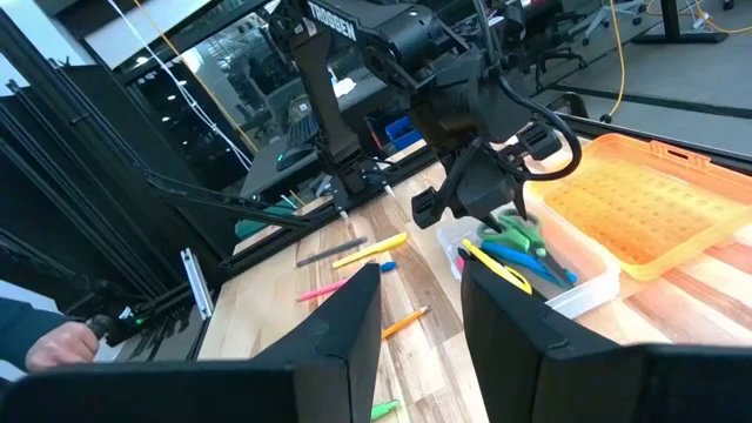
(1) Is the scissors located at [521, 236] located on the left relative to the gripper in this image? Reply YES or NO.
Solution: NO.
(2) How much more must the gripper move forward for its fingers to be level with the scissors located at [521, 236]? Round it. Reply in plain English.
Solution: The approach-axis offset between the TCP and the scissors located at [521, 236] is 0.31m.
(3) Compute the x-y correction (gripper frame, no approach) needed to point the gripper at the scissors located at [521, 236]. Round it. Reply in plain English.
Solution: The alignment correction needed for the scissors located at [521, 236] in gripper coordinates is 0.15m to the right and 0.13m down.
